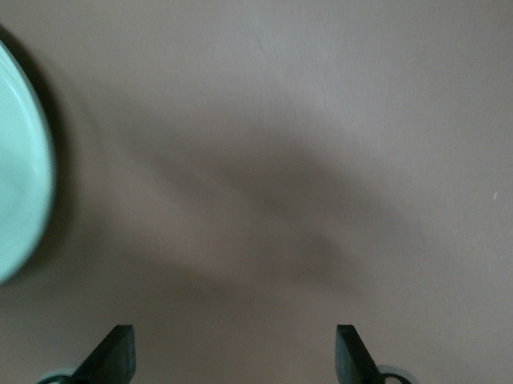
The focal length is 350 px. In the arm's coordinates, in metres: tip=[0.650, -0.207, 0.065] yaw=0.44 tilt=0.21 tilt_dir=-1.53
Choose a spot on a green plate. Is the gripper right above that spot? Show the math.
Green plate: pixel (10, 162)
Where the gripper would land: (251, 262)
Gap right in the picture ≈ -0.154 m
Gap up in the picture ≈ 0.070 m
Picture right, in the arm's axes = (cos(yaw), sin(yaw)) = (cos(0.44), sin(0.44)) = (0.905, 0.426)
Picture up, in the arm's axes = (-sin(yaw), cos(yaw)) = (-0.426, 0.905)
Move = gap right · picture right + gap up · picture up = -0.154 · (0.905, 0.426) + 0.070 · (-0.426, 0.905) = (-0.169, -0.002) m
Goal = tip + move = (0.650, -0.207) + (-0.169, -0.002) = (0.481, -0.209) m
Length of the move = √((-0.169)² + (-0.002)²) = 0.169 m
Lined up (within 0.02 m)? 0.169 ≥ 0.02, so no
